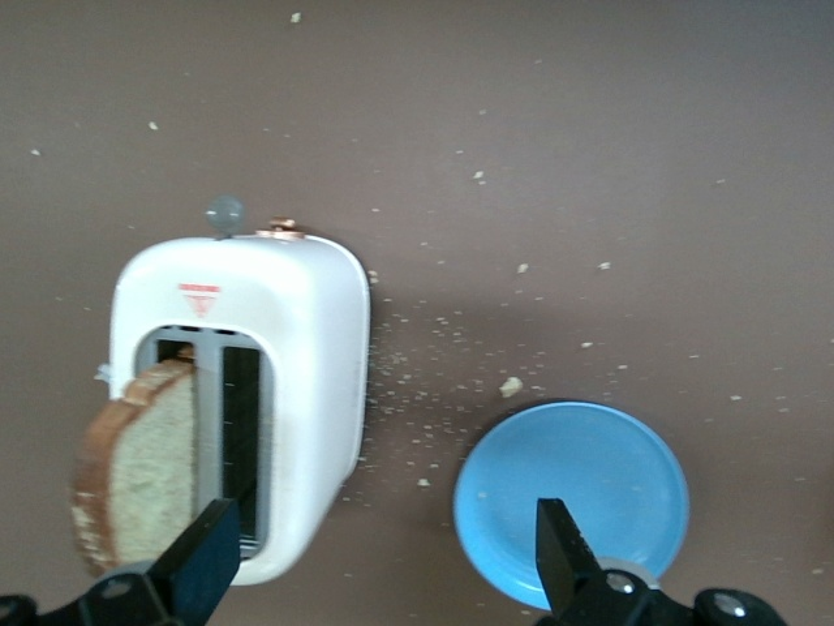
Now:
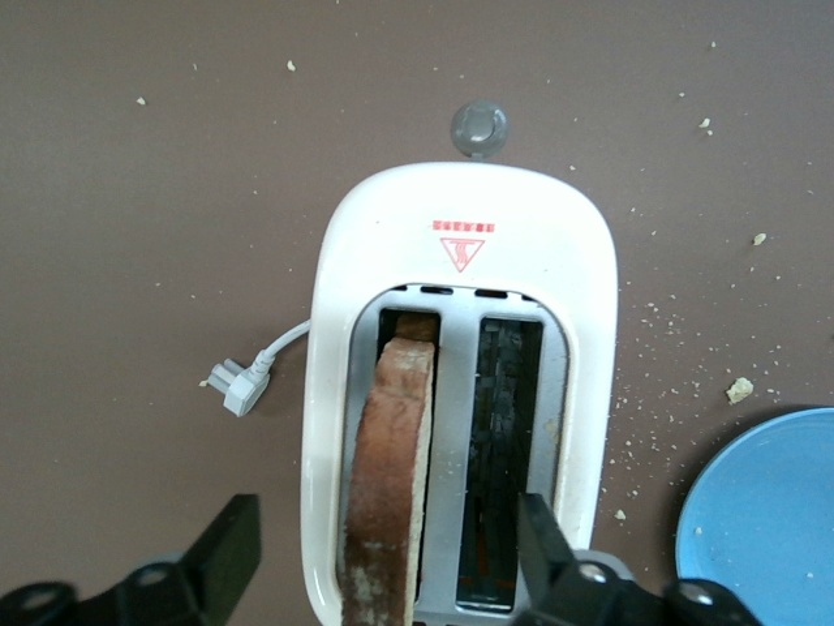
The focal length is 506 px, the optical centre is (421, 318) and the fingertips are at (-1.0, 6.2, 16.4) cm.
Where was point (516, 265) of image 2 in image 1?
[237, 313]
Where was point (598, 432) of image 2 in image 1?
[303, 425]
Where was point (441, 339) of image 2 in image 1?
[196, 361]
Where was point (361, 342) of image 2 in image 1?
[144, 362]
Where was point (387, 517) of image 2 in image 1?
[92, 479]
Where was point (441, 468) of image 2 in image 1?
[202, 447]
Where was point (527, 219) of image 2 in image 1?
[242, 283]
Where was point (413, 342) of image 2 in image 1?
[178, 363]
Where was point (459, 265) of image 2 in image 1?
[198, 313]
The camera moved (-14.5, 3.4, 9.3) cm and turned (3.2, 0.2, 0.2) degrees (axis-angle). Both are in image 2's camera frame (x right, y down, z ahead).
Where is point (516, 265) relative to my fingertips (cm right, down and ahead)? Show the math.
Match in image 1: (237, 313)
Lens distortion: small
Without the rotation = (237, 313) rotated by (-3.2, -0.2, -0.2) degrees = (235, 342)
Parallax in x = 235 − 516 = -281 px
Pixels from centre = 235 − 421 = -186 px
Depth = (focal length × move right − pixels from centre × move ahead) ÷ parallax = (506 × (-14.5) − (-186) × 9.3) ÷ (-281) = (-7337 − (-1729.8)) ÷ (-281) = -5607.2 ÷ (-281) = 20.0 cm
Right of the camera = (x − centre x) × depth ÷ focal length = (516 − 421) × 20.0 ÷ 506 = 3.8 cm
Down from the camera = (y − centre y) × depth ÷ focal length = (265 − 318) × 20.0 ÷ 506 = -2.1 cm
Offset = (right, down, depth) − fingertips = (3.8, -2.1, 20.0) − (-1.0, 6.2, 16.4) = (4.8, -8.3, 3.6) cm
Between the fingers? no
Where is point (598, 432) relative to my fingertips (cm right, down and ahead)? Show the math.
Match in image 1: (303, 425)
Lens distortion: small
Without the rotation = (303, 425) rotated by (-3.2, -0.2, -0.2) degrees = (300, 455)
Parallax in x = 300 − 598 = -298 px
Pixels from centre = 300 − 421 = -121 px
Depth = (focal length × move right − pixels from centre × move ahead) ÷ parallax = (506 × (-14.5) − (-121) × 9.3) ÷ (-298) = (-7337 − (-1125.3)) ÷ (-298) = -6211.7 ÷ (-298) = 20.8 cm
Right of the camera = (x − centre x) × depth ÷ focal length = (598 − 421) × 20.8 ÷ 506 = 7.3 cm
Down from the camera = (y − centre y) × depth ÷ focal length = (432 − 318) × 20.8 ÷ 506 = 4.7 cm
Offset = (right, down, depth) − fingertips = (7.3, 4.7, 20.8) − (-1.0, 6.2, 16.4) = (8.3, -1.5, 4.4) cm
Between the fingers? no
